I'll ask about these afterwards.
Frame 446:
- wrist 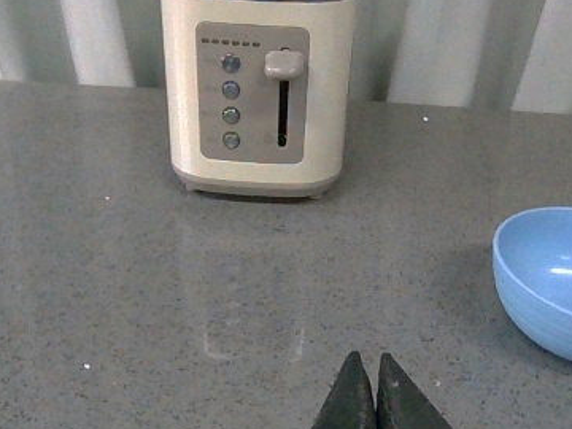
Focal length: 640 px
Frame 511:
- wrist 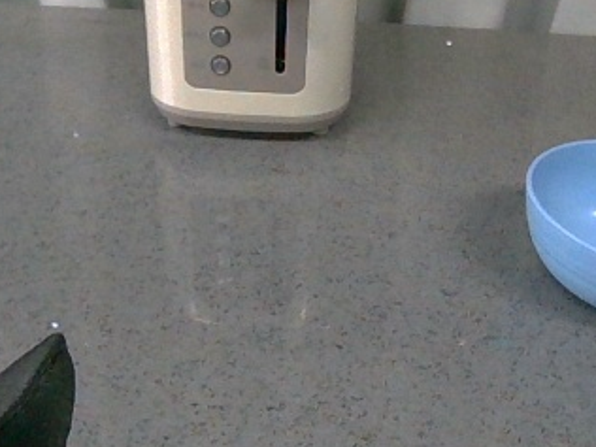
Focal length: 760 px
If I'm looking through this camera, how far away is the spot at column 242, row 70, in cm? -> 52.3 cm.
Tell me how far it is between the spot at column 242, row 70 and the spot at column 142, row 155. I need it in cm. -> 9.6 cm.
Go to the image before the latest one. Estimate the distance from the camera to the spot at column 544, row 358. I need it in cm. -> 38.8 cm.
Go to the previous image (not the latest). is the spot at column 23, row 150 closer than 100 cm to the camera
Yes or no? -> Yes.
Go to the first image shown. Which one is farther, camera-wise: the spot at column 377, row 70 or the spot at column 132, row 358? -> The spot at column 377, row 70.
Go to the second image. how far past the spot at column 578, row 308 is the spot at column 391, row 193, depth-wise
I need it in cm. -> 10.0 cm.
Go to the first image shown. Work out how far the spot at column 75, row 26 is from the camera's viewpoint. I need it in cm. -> 78.9 cm.
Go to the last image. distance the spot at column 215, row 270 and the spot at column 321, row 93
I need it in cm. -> 17.0 cm.
